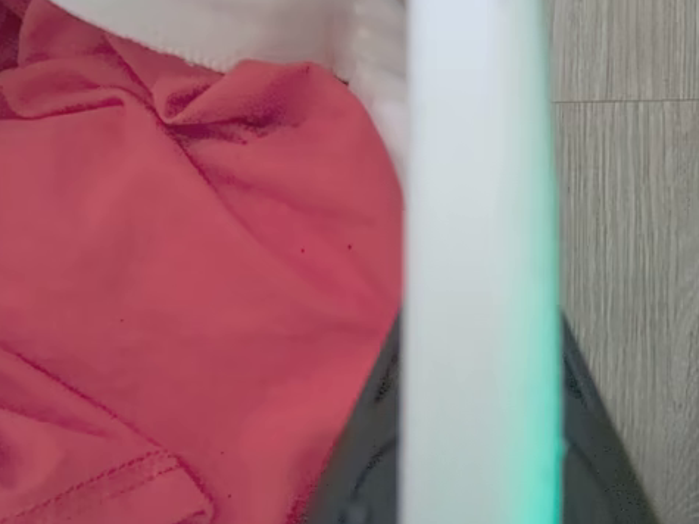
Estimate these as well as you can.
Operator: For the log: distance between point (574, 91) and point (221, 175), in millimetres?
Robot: 225 millimetres
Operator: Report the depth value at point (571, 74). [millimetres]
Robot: 338 millimetres
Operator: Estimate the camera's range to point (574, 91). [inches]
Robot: 13.3 inches
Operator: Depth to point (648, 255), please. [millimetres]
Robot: 330 millimetres
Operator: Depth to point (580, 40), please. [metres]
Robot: 0.335 metres
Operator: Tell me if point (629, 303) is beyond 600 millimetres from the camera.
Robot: Nope
